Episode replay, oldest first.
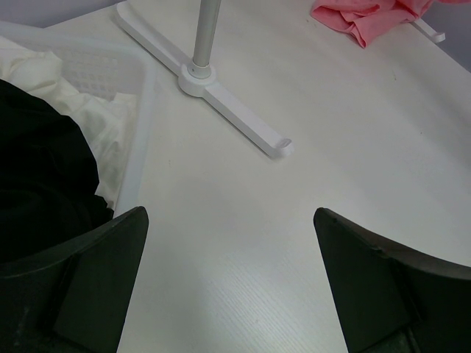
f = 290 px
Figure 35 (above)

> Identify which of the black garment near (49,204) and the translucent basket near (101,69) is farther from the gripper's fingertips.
The translucent basket
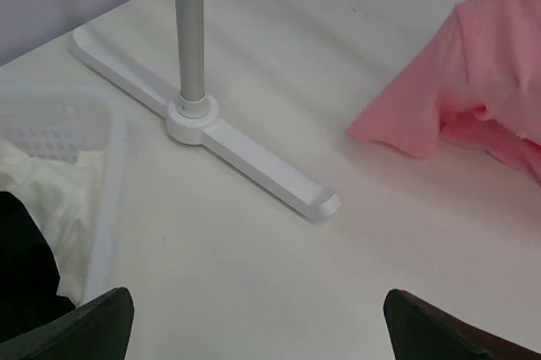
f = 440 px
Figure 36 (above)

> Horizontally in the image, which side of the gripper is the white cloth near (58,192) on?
Left
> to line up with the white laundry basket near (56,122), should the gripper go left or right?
Left
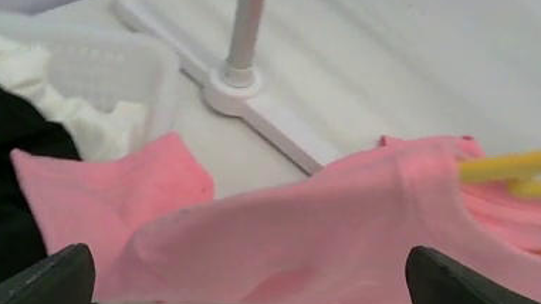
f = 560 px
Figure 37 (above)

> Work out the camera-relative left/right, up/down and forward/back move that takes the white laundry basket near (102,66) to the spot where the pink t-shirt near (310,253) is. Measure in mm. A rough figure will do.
Right: 154 mm / down: 132 mm / back: 230 mm
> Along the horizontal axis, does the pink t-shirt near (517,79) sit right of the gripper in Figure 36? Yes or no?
Yes
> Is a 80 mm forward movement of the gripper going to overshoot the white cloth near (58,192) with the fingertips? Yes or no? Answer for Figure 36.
No
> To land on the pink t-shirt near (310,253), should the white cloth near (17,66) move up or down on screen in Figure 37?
Down
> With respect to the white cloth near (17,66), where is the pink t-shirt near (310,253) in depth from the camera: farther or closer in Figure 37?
Closer
